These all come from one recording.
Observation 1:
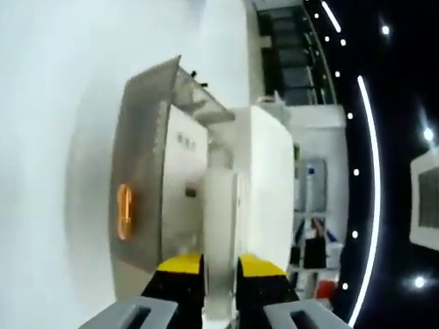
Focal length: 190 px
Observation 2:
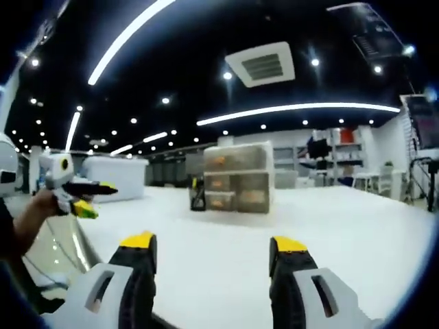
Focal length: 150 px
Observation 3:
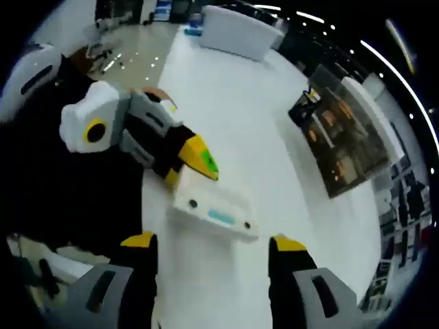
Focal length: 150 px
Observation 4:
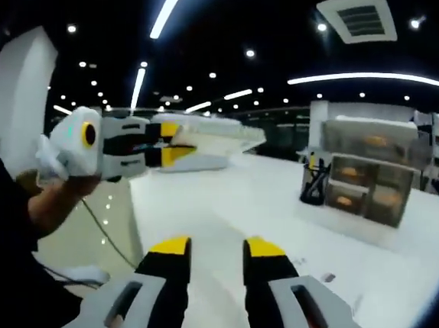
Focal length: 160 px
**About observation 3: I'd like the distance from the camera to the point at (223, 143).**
0.3 m.

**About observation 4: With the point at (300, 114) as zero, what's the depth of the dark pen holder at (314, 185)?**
-4.5 m.

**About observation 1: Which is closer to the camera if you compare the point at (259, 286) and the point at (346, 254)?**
The point at (259, 286).

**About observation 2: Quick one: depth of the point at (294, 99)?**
3.0 m.

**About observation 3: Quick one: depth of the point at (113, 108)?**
0.1 m.

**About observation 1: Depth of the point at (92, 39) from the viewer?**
0.2 m.

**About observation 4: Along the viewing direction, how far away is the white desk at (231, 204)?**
0.4 m.

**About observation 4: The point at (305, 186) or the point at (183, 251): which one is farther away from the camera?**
The point at (305, 186).

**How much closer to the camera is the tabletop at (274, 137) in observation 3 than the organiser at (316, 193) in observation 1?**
4.1 m.

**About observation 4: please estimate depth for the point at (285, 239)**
0.2 m.

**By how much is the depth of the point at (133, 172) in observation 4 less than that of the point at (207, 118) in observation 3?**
0.1 m.

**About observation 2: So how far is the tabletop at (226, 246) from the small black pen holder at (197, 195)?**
0.3 m.

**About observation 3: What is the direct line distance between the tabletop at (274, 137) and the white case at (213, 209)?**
0.3 m.

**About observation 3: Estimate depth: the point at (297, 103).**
0.4 m.

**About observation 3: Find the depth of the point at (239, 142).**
0.3 m.

